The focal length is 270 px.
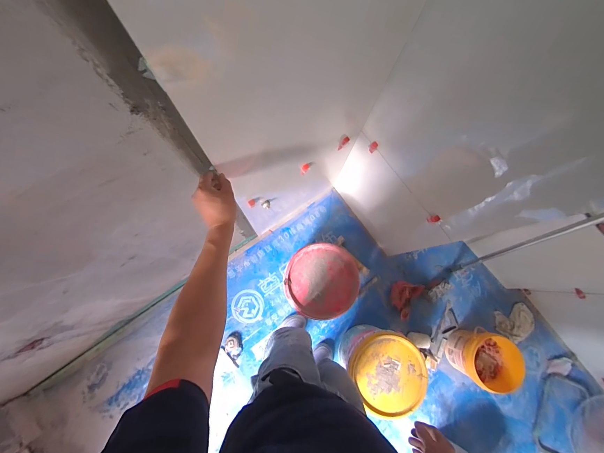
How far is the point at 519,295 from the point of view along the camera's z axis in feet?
4.591

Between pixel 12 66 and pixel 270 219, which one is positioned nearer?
pixel 12 66

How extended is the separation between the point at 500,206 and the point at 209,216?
5.202ft

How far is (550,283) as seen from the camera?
1255mm

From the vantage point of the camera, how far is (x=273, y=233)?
144.6 cm

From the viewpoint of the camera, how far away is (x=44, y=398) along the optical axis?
1.155m

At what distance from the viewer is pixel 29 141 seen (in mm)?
306

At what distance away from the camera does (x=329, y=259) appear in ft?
3.661

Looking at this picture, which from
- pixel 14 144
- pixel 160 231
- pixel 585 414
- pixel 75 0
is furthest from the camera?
pixel 585 414

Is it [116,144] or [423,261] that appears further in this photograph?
[423,261]

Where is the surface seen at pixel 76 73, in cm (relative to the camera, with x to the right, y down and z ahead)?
(-23.3, -15.8, 27.7)

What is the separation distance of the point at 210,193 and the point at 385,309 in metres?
1.161

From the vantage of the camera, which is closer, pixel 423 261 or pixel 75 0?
pixel 75 0

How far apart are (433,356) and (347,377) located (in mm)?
722

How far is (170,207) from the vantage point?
2.053ft

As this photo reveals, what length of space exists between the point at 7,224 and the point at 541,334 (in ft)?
6.534

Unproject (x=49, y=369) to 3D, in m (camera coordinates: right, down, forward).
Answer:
(-1.030, 0.586, 1.095)

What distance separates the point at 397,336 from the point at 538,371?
873 mm

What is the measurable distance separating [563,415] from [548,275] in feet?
2.207

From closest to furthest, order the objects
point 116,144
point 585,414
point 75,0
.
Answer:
point 75,0, point 116,144, point 585,414

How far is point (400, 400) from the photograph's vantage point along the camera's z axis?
101.1cm

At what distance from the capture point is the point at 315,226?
145.8 centimetres

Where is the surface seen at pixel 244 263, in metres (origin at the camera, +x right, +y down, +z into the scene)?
(-0.302, 0.196, 1.405)
